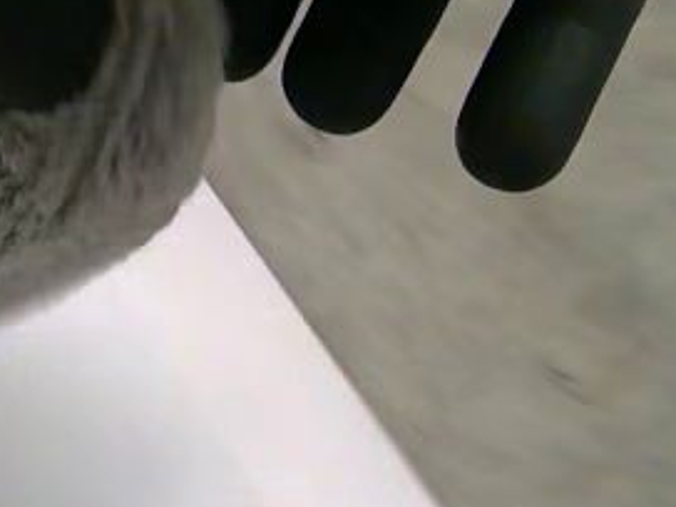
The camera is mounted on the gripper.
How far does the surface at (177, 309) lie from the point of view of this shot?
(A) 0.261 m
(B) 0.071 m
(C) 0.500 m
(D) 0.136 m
C
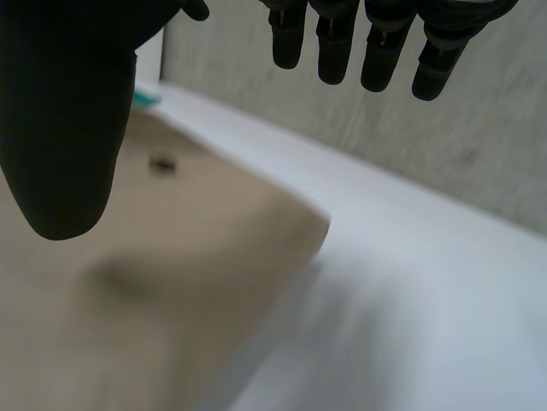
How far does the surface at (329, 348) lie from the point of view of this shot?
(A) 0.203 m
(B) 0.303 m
A
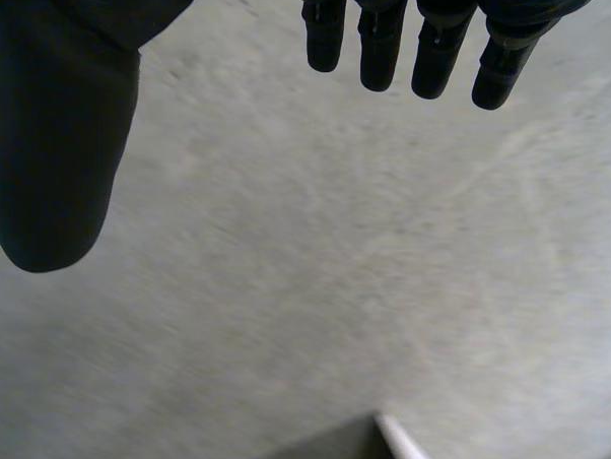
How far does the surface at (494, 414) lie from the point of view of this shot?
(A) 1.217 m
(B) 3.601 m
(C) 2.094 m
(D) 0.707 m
A
